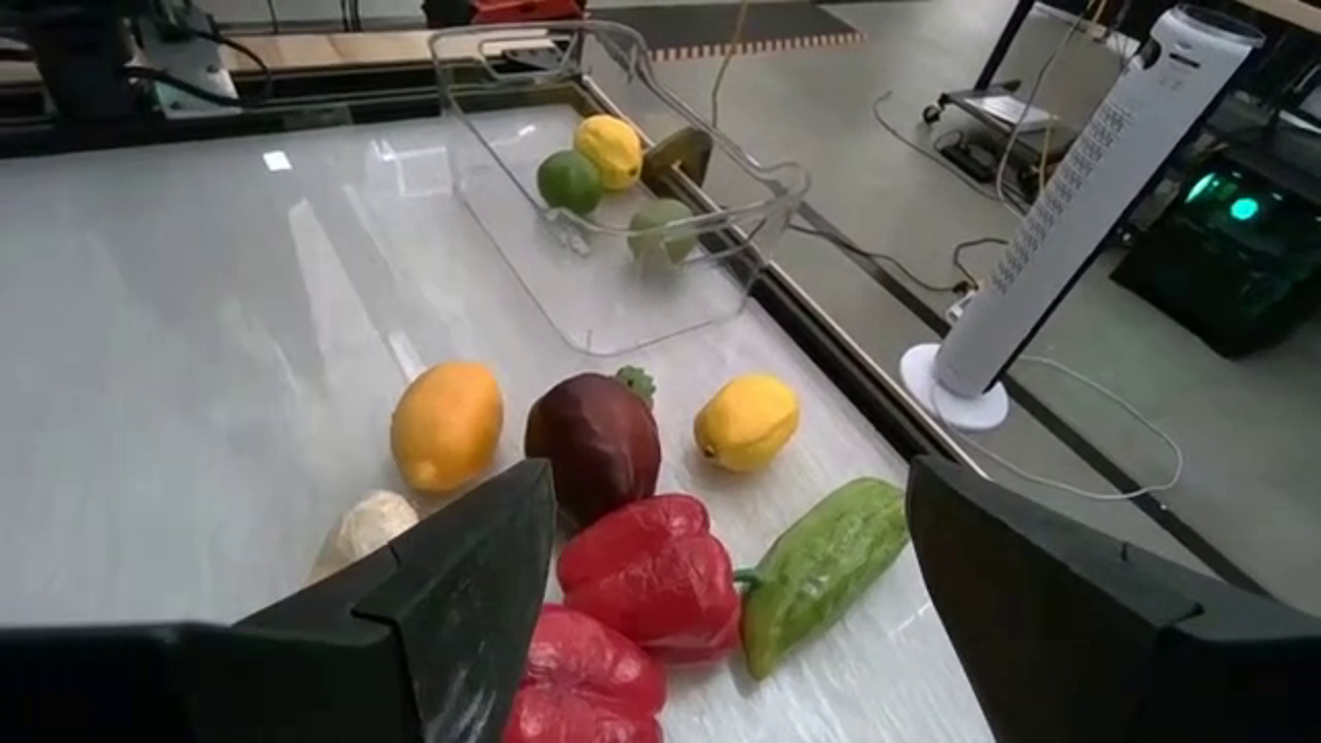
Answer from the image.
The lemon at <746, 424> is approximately 2.4 inches in width.
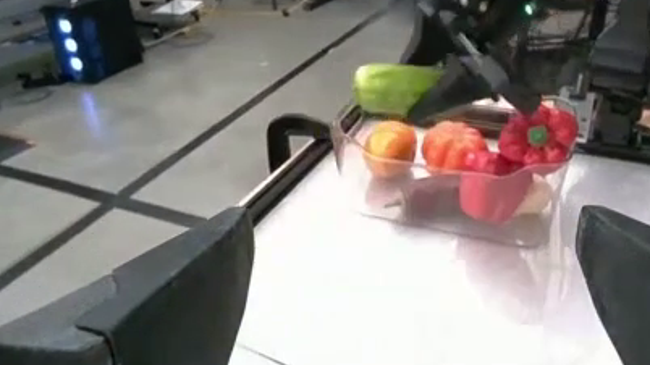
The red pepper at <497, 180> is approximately 2.7 inches in width.
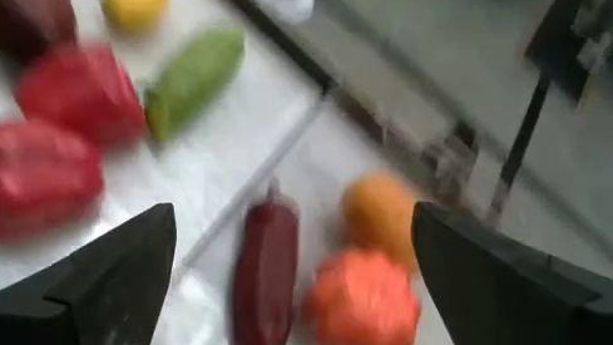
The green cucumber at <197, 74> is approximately 1.8 inches in width.
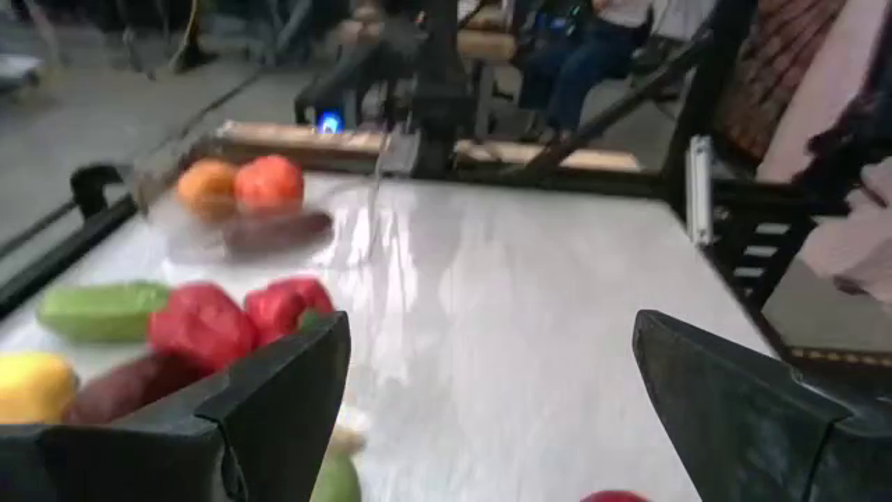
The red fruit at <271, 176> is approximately 3.1 inches in width.
